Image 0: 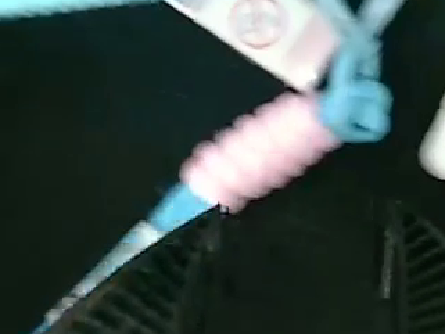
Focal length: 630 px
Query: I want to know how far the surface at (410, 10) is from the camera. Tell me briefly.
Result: The camera is 12.9cm from the surface at (410, 10).
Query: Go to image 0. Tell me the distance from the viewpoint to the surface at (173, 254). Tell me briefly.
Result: Approximately 11.6cm.
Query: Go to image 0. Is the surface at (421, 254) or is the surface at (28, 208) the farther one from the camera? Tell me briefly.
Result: The farther one is the surface at (28, 208).
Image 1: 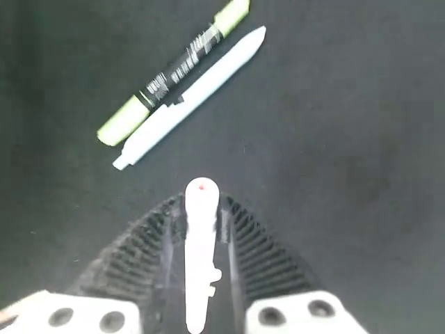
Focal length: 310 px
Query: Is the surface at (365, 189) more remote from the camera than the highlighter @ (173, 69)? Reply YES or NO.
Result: YES
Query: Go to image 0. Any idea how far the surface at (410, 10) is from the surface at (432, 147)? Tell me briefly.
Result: Roughly 3.0cm in a straight line.
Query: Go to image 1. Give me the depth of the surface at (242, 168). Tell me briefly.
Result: About 25.3cm.
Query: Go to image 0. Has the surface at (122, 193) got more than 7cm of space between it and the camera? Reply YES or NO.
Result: YES
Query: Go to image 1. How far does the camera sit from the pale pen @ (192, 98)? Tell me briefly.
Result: 22.7cm from the camera.
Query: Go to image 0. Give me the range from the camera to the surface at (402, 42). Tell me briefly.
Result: It's roughly 13.2cm from the lens.
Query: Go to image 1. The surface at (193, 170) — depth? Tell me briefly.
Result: Roughly 24.9cm.
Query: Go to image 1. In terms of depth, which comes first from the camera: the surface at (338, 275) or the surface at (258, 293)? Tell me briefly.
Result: It's the surface at (258, 293).
